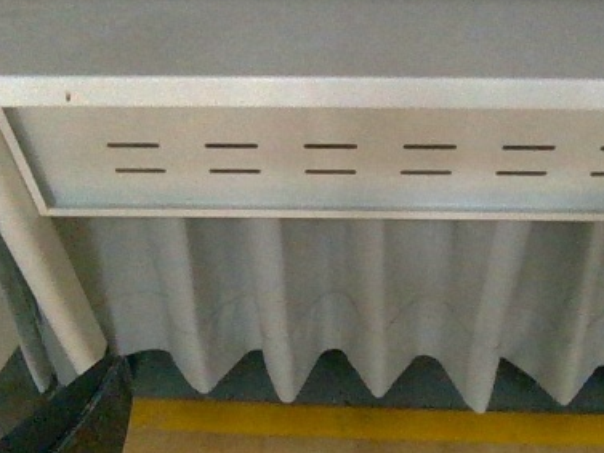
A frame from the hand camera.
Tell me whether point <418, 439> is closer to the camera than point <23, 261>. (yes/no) No.
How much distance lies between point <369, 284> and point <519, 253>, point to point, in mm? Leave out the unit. 160
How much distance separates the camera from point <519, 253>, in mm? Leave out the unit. 654
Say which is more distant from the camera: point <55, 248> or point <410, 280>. point <410, 280>
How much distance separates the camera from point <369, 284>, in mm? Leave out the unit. 687
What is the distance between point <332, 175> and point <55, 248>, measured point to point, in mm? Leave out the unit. 269
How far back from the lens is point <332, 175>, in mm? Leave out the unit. 576
